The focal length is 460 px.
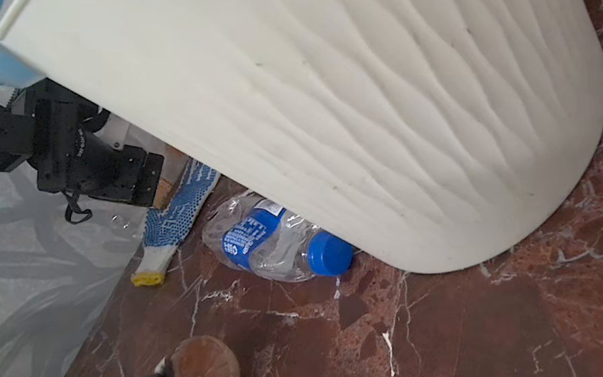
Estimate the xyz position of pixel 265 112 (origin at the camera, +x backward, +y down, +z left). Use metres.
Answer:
(-0.179, -0.028, 0.012)

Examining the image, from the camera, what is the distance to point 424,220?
0.232 metres

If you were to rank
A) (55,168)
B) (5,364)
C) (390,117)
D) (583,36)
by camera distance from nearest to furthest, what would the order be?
(390,117) < (583,36) < (55,168) < (5,364)

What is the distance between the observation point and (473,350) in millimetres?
249

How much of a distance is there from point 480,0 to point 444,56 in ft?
0.082

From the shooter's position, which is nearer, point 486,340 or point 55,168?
point 486,340

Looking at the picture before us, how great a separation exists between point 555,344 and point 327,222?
5.12 inches

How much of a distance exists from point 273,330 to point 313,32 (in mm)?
283

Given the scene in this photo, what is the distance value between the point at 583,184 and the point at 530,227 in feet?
0.125

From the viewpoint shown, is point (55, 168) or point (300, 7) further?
point (55, 168)

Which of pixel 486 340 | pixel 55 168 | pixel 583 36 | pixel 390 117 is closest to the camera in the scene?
pixel 390 117

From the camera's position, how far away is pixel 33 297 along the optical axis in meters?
0.722

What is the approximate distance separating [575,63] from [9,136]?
0.484m

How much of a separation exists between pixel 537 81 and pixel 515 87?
0.050 feet

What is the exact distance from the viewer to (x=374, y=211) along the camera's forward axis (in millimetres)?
230

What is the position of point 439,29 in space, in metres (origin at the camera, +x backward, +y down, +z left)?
(-0.162, -0.056, -0.053)

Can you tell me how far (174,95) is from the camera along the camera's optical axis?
178mm

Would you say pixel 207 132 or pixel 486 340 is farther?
pixel 486 340

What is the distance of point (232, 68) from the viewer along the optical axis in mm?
163

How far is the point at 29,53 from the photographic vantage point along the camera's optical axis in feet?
0.592

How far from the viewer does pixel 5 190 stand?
699 mm

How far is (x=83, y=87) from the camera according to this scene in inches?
7.55

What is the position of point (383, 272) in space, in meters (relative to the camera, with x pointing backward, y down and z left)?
(-0.327, 0.055, -0.061)
